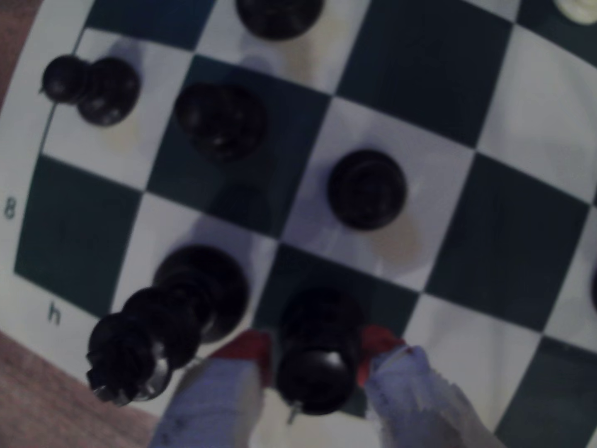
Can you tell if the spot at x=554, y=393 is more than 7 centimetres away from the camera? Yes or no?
yes

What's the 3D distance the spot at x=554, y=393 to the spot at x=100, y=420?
approximately 13.6 centimetres

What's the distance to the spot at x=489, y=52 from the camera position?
approximately 11.6 centimetres

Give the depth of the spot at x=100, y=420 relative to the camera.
approximately 13.6 centimetres

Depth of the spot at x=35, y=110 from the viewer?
approximately 12.8 centimetres

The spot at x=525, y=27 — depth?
approximately 11.5 centimetres

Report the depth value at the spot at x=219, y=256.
approximately 12.4 centimetres

